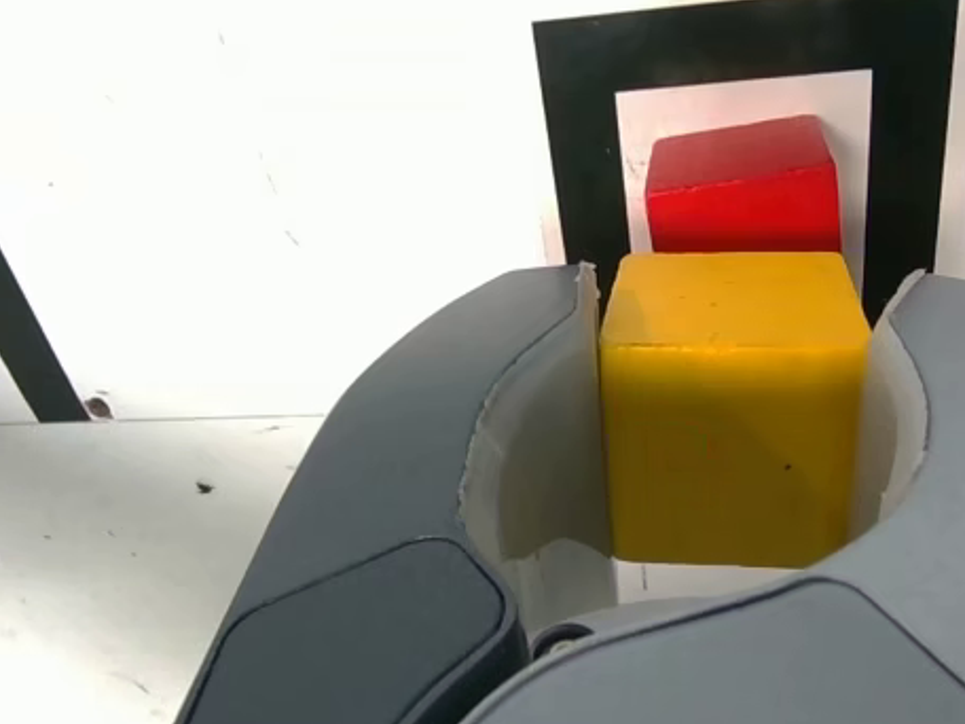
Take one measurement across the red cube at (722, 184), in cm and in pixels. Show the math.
Physical span ~ 3.9 cm
Edge pixels: (646, 184), (836, 184)
Span in pixels = 836 - 646 = 190 px
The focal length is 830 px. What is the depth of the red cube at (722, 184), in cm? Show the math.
Depth = focal length * physical span / span in pixels = 830 * 3.9 / 190 = 17.0 cm
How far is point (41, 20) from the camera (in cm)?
20.8
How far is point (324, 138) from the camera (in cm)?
21.6
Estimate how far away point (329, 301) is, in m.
0.24
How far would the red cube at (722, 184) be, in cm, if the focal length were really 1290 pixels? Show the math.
Depth = focal length * physical span / span in pixels = 1290 * 3.9 / 190 = 26.5 cm
